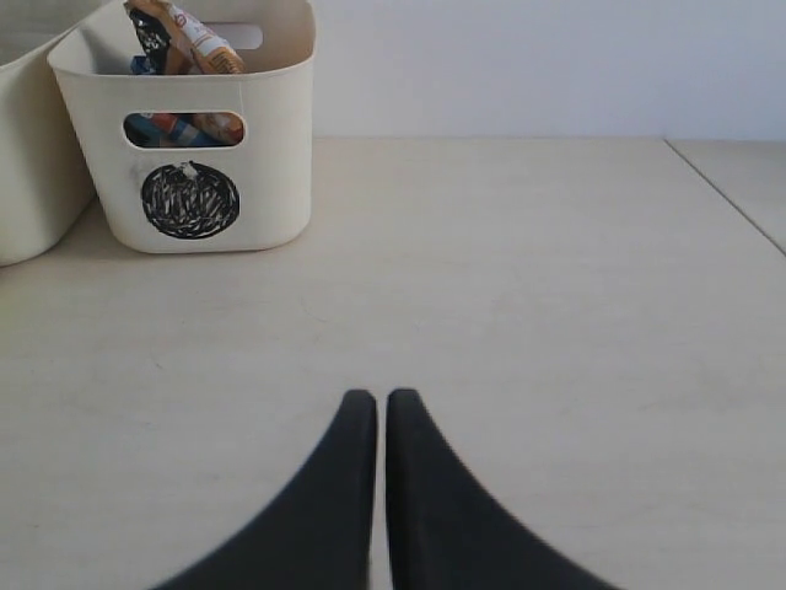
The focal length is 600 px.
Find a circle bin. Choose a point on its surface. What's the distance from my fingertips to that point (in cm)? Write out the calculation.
Where the fingertips would meet: at (388, 430), depth ≈ 12.0 cm
Circle bin: at (276, 148), depth ≈ 42.7 cm
Forward = object depth - fingertip depth = 42.7 - 12.0 = 30.7 cm
Right of the fingertips ≈ -8.0 cm
Down from the fingertips ≈ -11.8 cm
Total distance = √(forward² + right² + down²) = √(30.7² + (-8.0)² + (-11.8)²) = 33.8 cm
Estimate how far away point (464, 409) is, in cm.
35.2
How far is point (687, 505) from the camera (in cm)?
30.6
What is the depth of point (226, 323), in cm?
40.9
